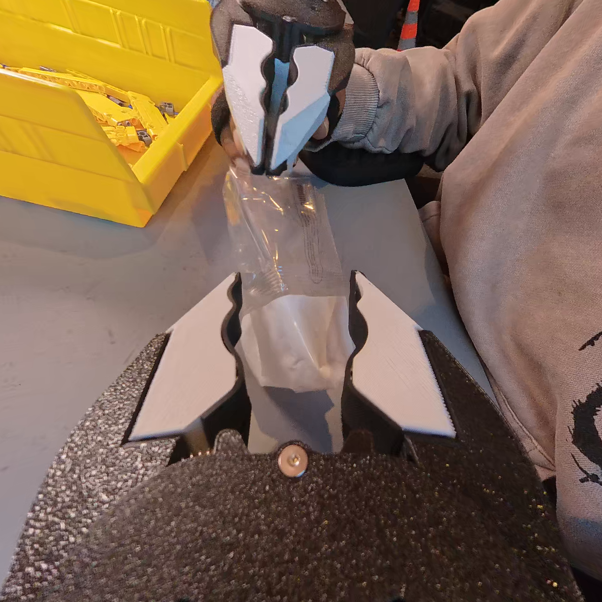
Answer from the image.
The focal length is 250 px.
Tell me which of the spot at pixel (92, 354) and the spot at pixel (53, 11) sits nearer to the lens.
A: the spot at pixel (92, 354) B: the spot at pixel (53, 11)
A
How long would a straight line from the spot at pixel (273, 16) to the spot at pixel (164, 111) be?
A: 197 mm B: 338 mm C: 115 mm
A
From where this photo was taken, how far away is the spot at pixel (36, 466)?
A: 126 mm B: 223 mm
A
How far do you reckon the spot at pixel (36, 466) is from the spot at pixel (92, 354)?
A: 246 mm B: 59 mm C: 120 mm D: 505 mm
B
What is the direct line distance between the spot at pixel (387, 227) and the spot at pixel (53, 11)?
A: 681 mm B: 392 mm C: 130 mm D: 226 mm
B
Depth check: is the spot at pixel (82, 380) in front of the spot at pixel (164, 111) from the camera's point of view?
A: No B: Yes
B
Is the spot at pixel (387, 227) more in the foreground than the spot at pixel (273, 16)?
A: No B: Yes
A
